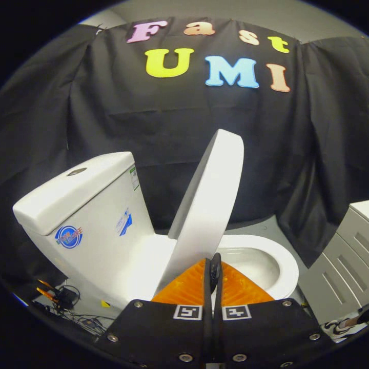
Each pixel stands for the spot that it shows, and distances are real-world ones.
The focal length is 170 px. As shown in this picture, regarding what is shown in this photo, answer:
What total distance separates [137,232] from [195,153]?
2.374 feet

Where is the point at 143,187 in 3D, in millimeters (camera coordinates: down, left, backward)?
(19, 269, -1080)

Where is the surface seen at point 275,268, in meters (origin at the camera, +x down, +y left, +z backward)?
(0.280, -0.253, -0.375)

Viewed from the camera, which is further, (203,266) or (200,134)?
(200,134)

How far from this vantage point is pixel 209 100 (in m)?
0.923

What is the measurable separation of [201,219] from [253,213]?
3.786 ft

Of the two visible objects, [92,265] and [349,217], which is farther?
[349,217]

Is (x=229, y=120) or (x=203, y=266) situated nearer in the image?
(x=203, y=266)

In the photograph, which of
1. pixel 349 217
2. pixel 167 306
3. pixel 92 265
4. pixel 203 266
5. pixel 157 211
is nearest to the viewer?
pixel 167 306

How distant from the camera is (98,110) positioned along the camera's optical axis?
88.6 centimetres

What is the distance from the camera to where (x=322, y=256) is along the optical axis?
1.285ft

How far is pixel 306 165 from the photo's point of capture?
0.958m

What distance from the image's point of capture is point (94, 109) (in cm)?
87.4

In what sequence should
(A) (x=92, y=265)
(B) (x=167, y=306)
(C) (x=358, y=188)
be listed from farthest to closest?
(C) (x=358, y=188) > (A) (x=92, y=265) > (B) (x=167, y=306)

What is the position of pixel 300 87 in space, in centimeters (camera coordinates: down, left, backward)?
(-87.1, -81.4, -83.3)

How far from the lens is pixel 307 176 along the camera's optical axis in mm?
947

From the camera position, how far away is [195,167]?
1.044 metres

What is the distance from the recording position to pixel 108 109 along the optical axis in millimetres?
892

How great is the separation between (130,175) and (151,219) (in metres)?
0.812

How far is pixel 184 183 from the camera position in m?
1.077

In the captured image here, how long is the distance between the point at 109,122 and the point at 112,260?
953mm

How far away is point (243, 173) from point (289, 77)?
96.6cm

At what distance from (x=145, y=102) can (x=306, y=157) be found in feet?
3.830
